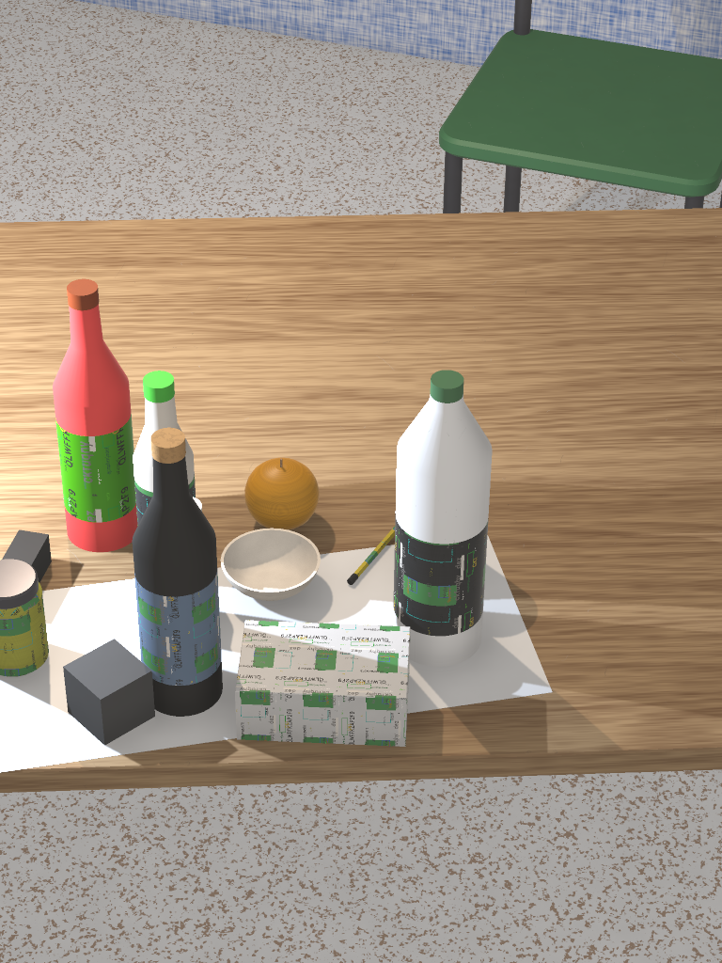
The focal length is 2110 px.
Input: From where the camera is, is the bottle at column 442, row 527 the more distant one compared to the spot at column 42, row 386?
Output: No
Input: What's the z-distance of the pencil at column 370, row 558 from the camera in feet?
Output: 7.1 ft
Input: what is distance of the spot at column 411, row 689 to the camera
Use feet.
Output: 6.7 ft
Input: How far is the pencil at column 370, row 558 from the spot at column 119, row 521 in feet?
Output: 0.9 ft
